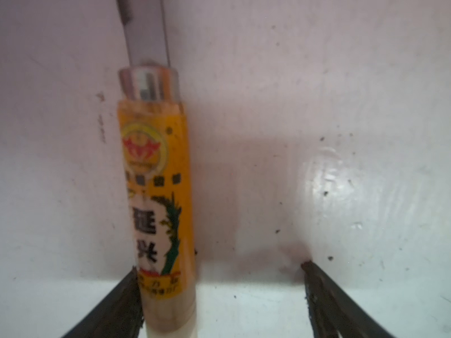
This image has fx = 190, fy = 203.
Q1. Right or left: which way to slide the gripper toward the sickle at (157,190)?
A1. Left, as far as I can tell.

